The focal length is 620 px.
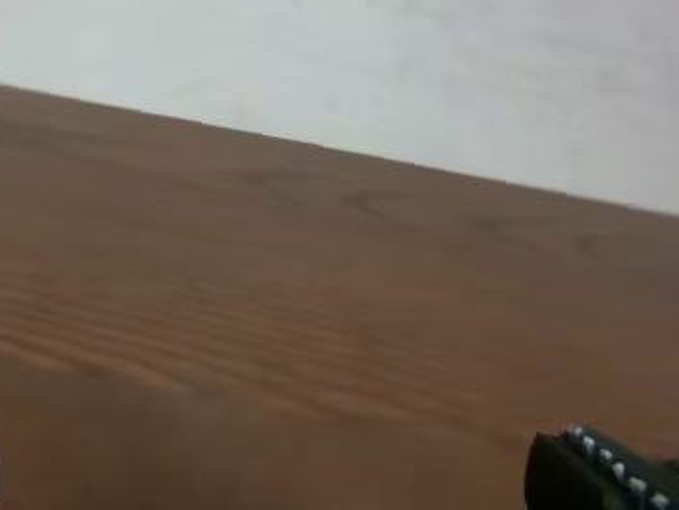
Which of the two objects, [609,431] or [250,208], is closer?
[609,431]

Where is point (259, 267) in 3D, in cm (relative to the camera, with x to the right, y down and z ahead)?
(-5.5, 0.8, 42.0)

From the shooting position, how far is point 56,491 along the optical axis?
0.821 ft

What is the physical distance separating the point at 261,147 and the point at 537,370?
12.43 inches

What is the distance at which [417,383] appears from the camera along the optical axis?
0.36 m

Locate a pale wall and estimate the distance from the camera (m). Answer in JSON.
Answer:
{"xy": [415, 35], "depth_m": 0.559}

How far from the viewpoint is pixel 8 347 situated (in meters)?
0.31

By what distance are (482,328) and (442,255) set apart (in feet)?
0.27

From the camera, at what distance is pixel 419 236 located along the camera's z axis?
50.7 centimetres

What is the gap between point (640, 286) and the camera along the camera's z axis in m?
0.52

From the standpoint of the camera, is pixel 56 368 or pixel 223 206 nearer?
pixel 56 368

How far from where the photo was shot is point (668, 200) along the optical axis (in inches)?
25.96

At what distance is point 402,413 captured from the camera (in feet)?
1.12

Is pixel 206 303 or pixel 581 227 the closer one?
pixel 206 303

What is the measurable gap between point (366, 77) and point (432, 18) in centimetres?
7.6

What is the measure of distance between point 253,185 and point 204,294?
15.6cm

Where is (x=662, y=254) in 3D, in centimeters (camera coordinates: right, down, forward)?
(28.4, -0.1, 58.3)

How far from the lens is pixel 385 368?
36.8 cm
